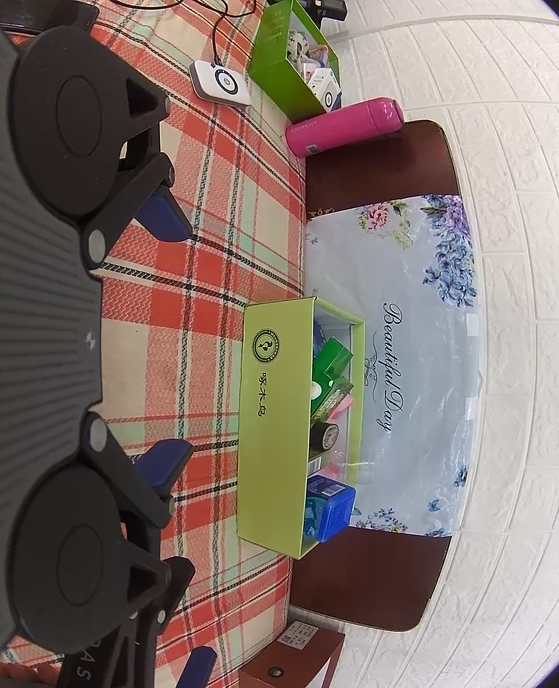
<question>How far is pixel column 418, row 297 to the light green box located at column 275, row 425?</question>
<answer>25.5 centimeters</answer>
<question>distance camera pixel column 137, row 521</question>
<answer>7.9 centimeters</answer>
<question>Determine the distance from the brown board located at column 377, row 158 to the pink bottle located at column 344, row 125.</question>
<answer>7.9 centimeters</answer>
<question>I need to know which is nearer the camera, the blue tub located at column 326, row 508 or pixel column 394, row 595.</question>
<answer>the blue tub located at column 326, row 508</answer>
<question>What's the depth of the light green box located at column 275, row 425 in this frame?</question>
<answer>31.7 centimeters</answer>
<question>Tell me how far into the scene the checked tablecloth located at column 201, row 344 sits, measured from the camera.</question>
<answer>30.8 centimeters</answer>
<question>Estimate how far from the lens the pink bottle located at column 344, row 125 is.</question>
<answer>41.3 centimeters</answer>
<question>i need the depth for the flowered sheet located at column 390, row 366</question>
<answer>41.0 centimeters</answer>
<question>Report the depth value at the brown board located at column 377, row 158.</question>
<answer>44.5 centimeters</answer>
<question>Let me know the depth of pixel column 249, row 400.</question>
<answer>34.0 centimeters</answer>
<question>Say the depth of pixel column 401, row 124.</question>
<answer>38.1 centimeters</answer>
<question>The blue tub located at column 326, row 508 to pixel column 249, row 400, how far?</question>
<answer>14.1 centimeters</answer>
